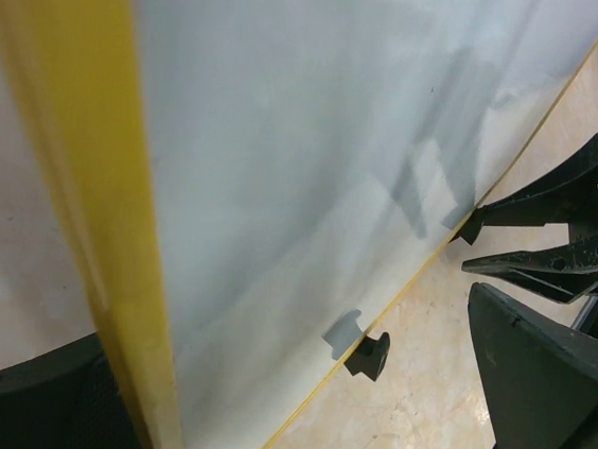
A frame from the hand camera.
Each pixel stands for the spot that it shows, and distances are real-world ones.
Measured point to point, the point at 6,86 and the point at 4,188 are 4.0cm apart.
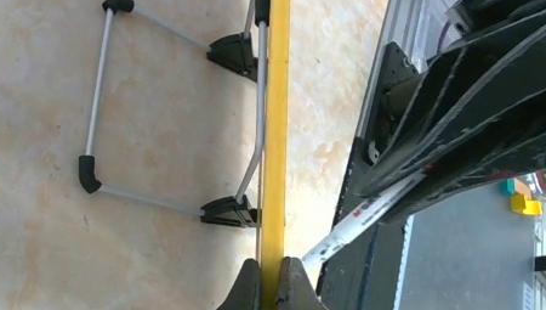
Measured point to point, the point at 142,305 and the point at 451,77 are 25.6cm apart.
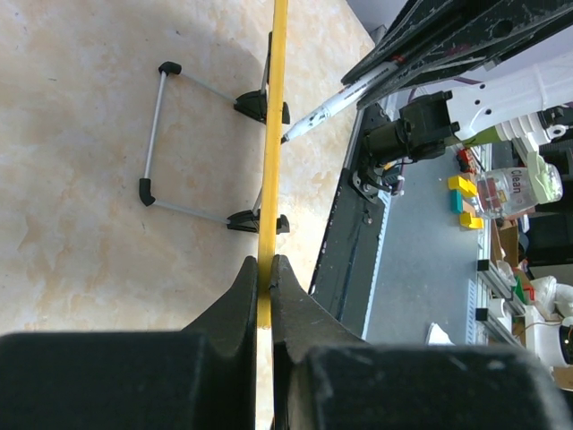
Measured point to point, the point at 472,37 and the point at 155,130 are 28.4cm apart.
